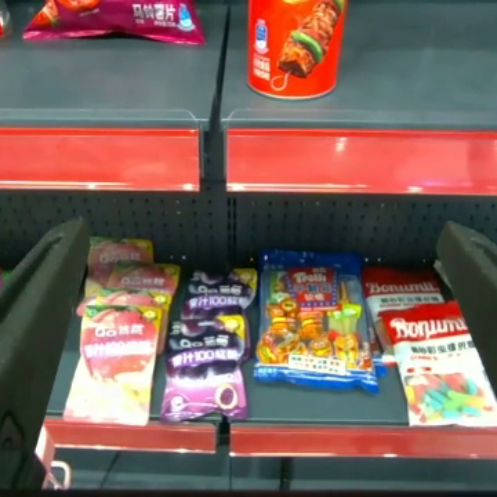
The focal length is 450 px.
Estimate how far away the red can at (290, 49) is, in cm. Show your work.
Actual span ~ 6.1 cm
Edge pixels: (249, 49), (340, 49)
Apparent span = 340 - 249 = 91 px
Distance = focal length * actual span / apparent span = 450 * 6.1 / 91 = 30.2 cm
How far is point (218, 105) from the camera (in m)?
0.319
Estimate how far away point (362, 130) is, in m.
0.275
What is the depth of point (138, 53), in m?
0.391
